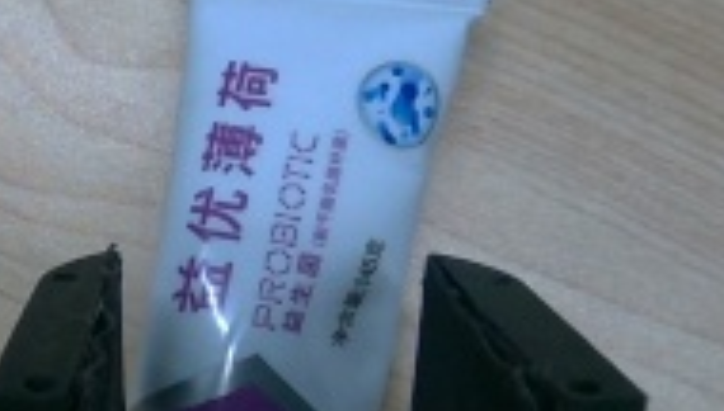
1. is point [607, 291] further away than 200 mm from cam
No.
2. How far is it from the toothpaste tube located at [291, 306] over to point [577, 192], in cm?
5.2 cm.
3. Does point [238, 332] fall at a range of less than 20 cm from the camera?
Yes.
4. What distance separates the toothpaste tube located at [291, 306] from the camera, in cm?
11.5 cm.
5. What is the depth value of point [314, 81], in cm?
12.3 cm.
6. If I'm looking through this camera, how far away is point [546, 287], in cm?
13.7 cm.
